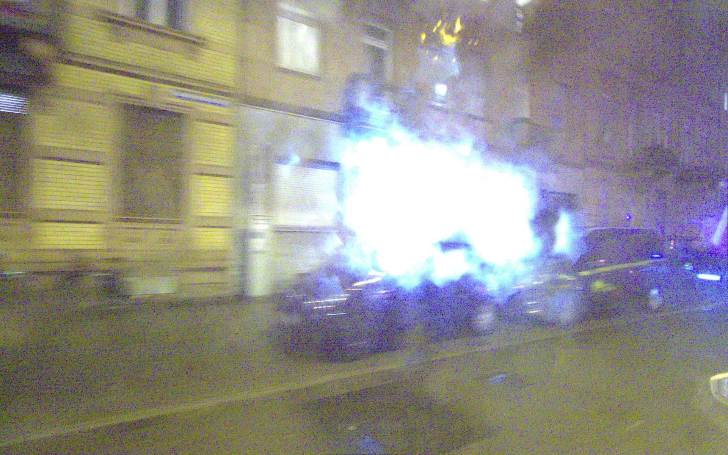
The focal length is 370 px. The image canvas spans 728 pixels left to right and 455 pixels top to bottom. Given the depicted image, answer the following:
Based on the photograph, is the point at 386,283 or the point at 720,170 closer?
the point at 386,283

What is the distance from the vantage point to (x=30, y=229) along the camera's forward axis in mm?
6481

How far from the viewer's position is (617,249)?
757 centimetres

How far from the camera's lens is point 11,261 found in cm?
625

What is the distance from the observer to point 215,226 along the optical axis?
802 centimetres

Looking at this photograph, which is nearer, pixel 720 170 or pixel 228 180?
pixel 228 180

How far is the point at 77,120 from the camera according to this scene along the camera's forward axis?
6.80 metres

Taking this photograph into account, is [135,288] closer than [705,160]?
Yes

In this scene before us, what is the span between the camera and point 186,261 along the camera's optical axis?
7.61 metres

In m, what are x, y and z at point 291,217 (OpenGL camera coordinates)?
(-1.83, 0.30, -9.09)

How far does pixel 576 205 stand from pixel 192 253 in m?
14.0

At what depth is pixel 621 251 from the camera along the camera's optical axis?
7.67 meters

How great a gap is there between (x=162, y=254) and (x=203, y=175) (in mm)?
1749

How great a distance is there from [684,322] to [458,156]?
6.66 metres

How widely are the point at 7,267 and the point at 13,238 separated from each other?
557 millimetres

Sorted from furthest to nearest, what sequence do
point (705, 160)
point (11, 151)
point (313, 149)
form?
point (705, 160)
point (313, 149)
point (11, 151)

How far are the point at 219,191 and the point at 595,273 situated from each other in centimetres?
777

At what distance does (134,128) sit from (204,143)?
128 centimetres

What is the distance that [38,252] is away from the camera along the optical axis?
21.4 ft

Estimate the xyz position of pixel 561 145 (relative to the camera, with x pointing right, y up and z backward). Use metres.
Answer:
(7.45, 3.10, -14.30)

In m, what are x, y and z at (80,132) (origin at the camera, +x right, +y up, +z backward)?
(-5.23, 1.73, -6.84)

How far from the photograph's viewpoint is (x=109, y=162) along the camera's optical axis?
7046 mm

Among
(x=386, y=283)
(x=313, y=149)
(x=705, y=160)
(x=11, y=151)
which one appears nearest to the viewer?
(x=386, y=283)
